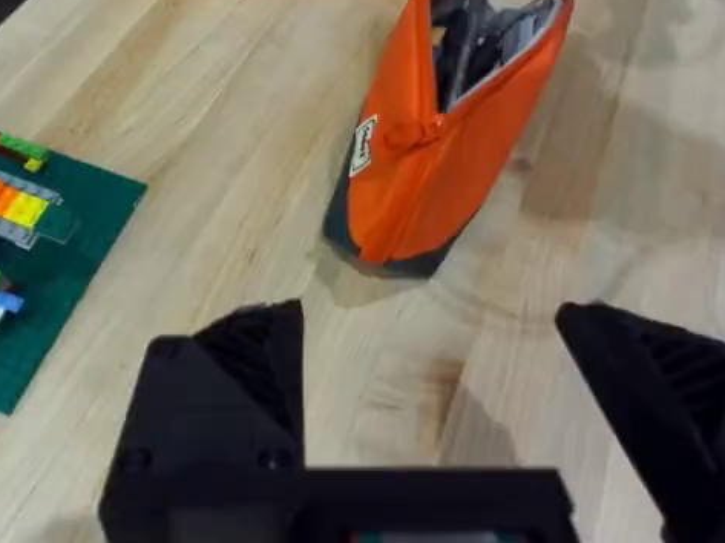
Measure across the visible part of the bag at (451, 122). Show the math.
Real span ≈ 9.5 cm
Edge pixels: (370, 88), (513, 149)
Span in the image = √((513 − 370)² + (149 − 88)²) = 155 px
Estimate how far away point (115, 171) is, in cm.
37.3
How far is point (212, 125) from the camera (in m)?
0.396
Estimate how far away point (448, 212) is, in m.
0.319
